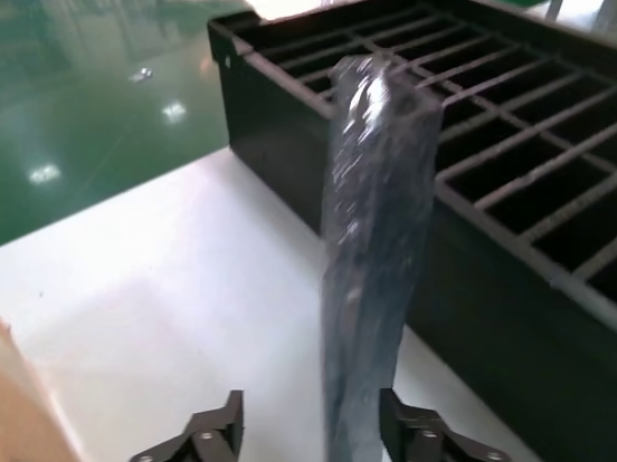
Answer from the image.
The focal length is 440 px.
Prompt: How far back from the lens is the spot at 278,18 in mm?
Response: 498

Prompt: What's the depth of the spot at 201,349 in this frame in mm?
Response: 369

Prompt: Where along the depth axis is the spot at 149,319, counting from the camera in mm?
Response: 389

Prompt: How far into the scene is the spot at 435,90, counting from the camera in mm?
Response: 447

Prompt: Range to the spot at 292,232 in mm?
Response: 469

